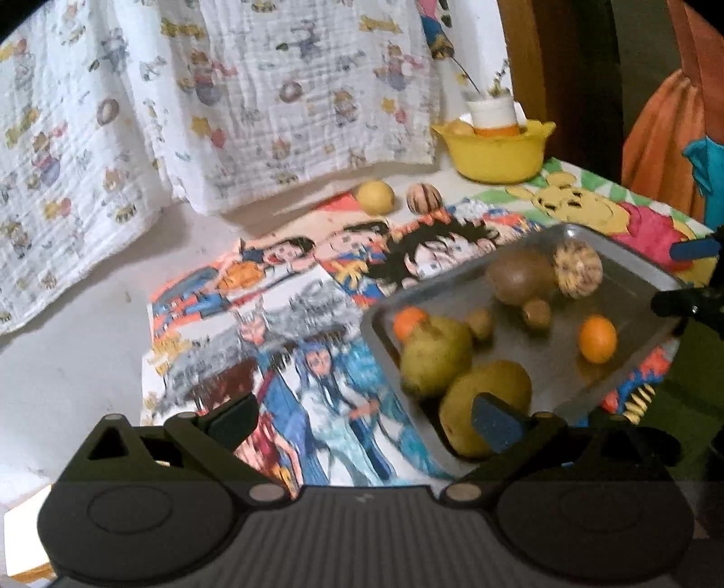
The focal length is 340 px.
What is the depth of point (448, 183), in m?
0.56
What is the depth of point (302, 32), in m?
0.35
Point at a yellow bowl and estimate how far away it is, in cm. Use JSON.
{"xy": [498, 152], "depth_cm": 45.3}
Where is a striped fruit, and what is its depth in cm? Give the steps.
Pixel: (424, 198)
Edge pixels: (406, 204), (439, 192)
Size in the image = sqrt((439 - 406)^2 + (204 - 192)^2) = 35 px
Real size: about 5.2 cm
Distance from the camera = focal length * real size / size in the image = 340 * 5.2 / 35 = 50.5 cm
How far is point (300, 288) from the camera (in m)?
0.39
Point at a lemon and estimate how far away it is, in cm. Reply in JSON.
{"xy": [374, 197], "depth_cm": 48.2}
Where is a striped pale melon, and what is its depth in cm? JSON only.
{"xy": [579, 269], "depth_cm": 25.0}
